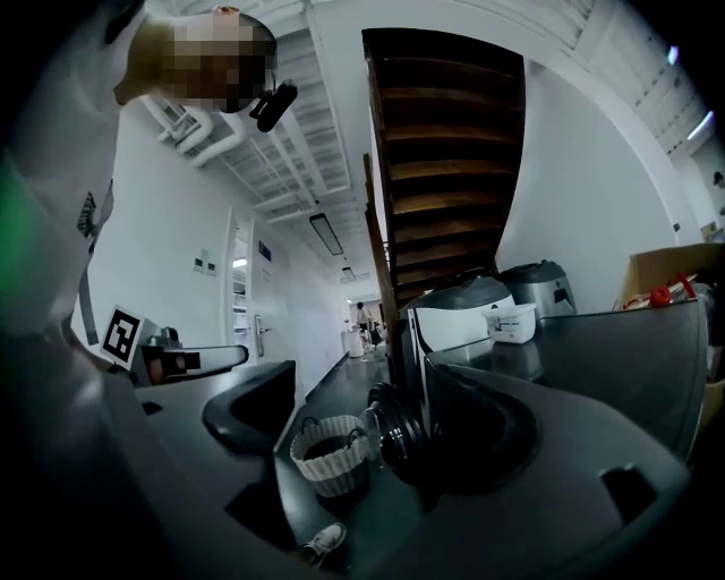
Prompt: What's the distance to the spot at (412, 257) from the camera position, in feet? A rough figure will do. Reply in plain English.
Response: The camera is separated from the spot at (412, 257) by 5 feet.

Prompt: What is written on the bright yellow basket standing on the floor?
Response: The basket is whitish, not bright yellow.

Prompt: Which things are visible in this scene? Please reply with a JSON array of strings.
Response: ["person with a blurred face", "wooden staircase", "door", "basket", "shoe", "black-and-white square marker", "white container", "cardboard box", "ceiling light", "pipes"]

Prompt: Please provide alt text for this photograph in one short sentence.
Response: A fisheye view shows a person with a blurred face leaning over in a white-walled corridor beside a staircase.

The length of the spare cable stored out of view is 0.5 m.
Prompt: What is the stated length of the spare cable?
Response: 0.5 m

